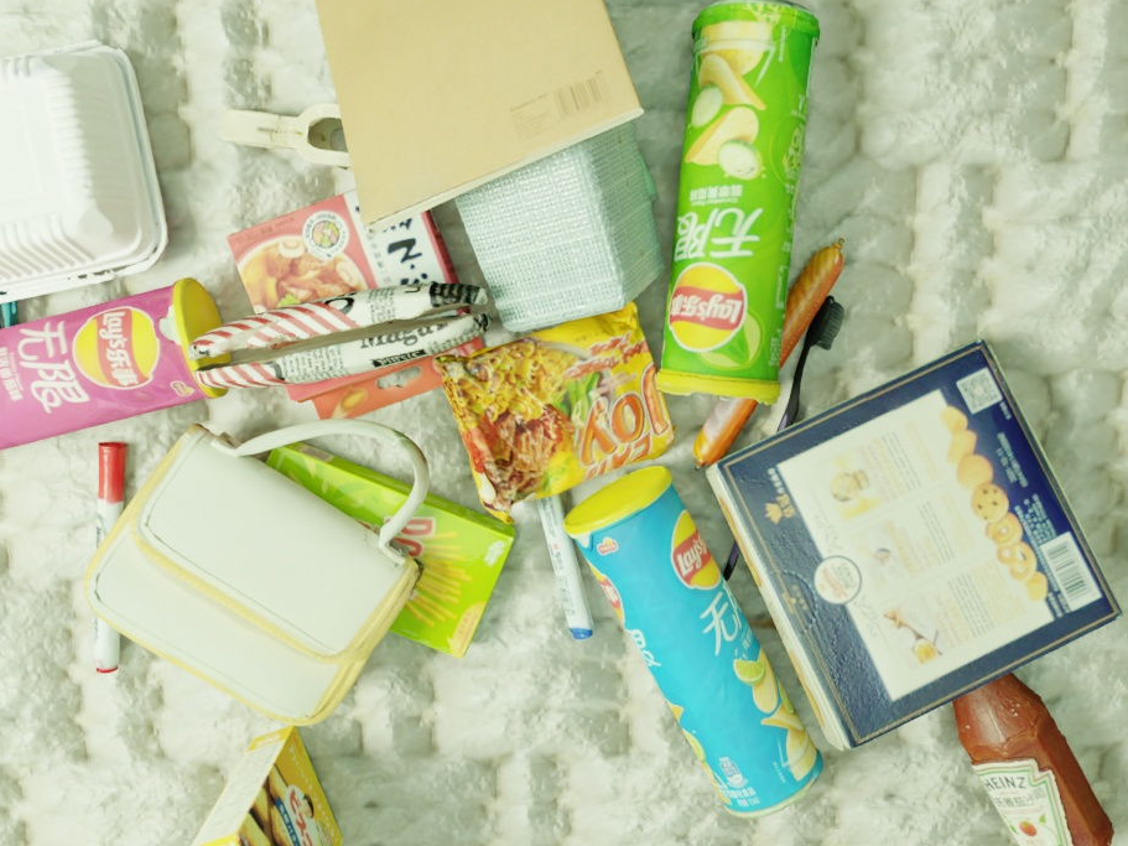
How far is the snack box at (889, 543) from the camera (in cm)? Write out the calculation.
Edge pixels: (770, 617), (1057, 480)
Actual span across the view ≈ 18.6 cm
Span in pixels = sqrt((1057 - 770)^2 + (617 - 480)^2) = 318 px
Focal length ≈ 1140 px
Distance = focal length * actual span / span in pixels = 1140 * 18.6 / 318 = 66.7 cm
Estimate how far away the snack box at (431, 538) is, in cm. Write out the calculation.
Edge pixels: (266, 458), (508, 555)
Actual span across the view ≈ 16.0 cm
Span in pixels = sqrt((508 - 266)^2 + (555 - 458)^2) = 261 px
Distance = focal length * actual span / span in pixels = 1140 * 16.0 / 261 = 69.9 cm
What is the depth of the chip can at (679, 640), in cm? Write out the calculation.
Edge pixels: (608, 485), (781, 809)
Actual span across the view ≈ 22.3 cm
Span in pixels = sqrt((781 - 608)^2 + (809 - 485)^2) = 367 px
Distance = focal length * actual span / span in pixels = 1140 * 22.3 / 367 = 69.3 cm
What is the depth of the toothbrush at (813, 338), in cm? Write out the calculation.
Edge pixels: (838, 303), (723, 567)
Actual span across the view ≈ 17.8 cm
Span in pixels = sqrt((838 - 723)^2 + (567 - 303)^2) = 288 px
Distance = focal length * actual span / span in pixels = 1140 * 17.8 / 288 = 70.5 cm
